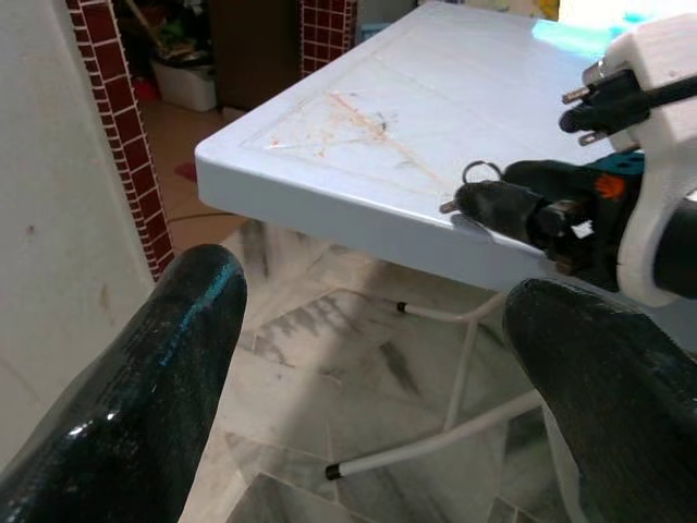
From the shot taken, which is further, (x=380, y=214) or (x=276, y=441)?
(x=276, y=441)

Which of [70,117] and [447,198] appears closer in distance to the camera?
[447,198]

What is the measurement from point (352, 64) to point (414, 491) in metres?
0.76

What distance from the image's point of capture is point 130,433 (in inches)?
2.20

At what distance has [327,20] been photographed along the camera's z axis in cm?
132.4

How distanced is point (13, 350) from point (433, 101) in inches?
27.67

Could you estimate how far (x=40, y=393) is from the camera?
72.8 cm

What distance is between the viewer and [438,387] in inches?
39.27

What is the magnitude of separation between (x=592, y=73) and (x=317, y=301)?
102.4cm

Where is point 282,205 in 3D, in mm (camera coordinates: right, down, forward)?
(-52, -39, 323)

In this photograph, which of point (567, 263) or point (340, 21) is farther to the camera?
point (340, 21)

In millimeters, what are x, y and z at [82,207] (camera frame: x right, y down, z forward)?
(-433, -81, 700)

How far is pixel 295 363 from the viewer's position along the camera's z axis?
1017 mm

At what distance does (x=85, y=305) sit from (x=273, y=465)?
0.46 meters

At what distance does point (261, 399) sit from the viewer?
94.7 centimetres

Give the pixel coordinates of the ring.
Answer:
(480, 171)

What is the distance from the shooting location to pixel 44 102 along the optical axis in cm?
59.8

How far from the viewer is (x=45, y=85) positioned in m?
0.59
